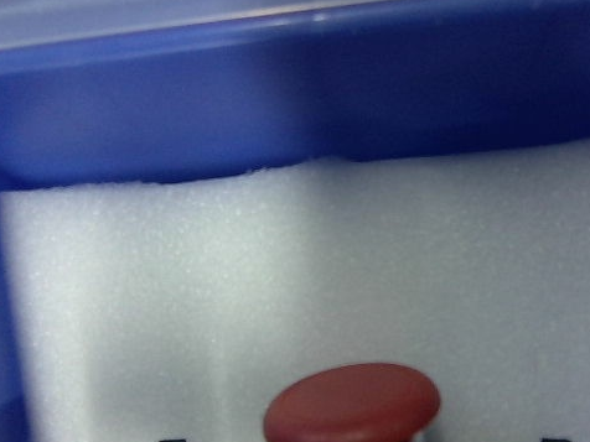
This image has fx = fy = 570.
blue bin position in the image	(295, 81)
nearer of point (88, 193) and point (220, 26)	Point (220, 26).
